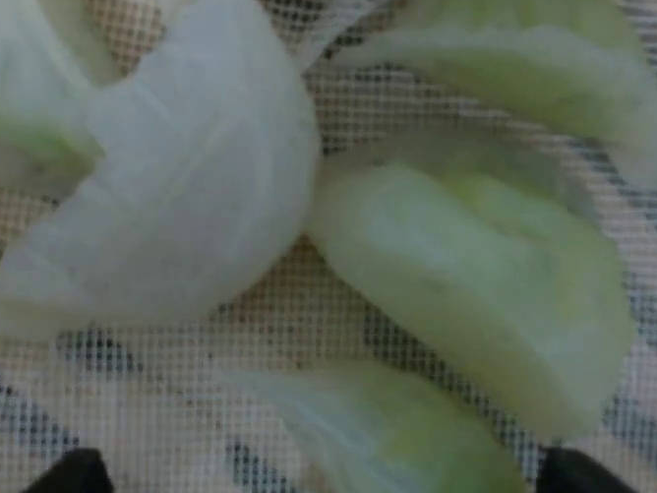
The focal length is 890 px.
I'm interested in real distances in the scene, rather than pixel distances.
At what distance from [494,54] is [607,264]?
0.098ft

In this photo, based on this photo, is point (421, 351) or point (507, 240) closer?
point (507, 240)

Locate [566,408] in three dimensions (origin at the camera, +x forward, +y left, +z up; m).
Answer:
(0.117, -0.031, -0.021)

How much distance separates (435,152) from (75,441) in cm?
6.5

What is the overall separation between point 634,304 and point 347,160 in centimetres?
4.9

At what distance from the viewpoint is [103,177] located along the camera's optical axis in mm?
102

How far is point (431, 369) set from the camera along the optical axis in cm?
13.2

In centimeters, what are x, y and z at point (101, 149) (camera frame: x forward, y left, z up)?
(10.3, 2.6, 1.1)

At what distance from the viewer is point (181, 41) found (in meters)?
0.103

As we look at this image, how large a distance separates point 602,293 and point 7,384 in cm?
8.1

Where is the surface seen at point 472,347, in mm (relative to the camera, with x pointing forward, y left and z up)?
(116, -19, -13)

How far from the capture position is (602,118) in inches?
4.74

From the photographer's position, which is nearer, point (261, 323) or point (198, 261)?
point (198, 261)

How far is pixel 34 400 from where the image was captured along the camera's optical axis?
123 mm

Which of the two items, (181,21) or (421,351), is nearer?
(181,21)

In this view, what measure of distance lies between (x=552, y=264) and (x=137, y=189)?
0.163ft

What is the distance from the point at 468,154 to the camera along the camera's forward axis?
123 millimetres

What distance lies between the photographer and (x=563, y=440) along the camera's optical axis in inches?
4.78

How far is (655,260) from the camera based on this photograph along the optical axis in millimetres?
134

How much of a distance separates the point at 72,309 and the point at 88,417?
0.027 metres

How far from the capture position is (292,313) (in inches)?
5.01
